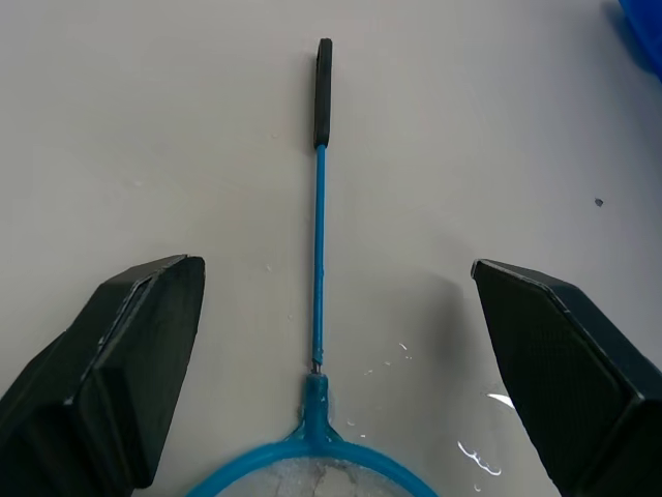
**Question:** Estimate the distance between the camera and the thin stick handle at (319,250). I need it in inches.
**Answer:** About 4.3 in.

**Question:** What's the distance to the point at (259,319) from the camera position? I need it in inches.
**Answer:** About 4.0 in.

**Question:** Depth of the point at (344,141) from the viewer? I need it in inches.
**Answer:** About 4.9 in.

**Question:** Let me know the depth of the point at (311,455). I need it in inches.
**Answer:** About 3.6 in.

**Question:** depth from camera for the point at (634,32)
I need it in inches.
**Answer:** About 6.7 in.

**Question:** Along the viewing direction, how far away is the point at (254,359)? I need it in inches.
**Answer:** About 3.9 in.

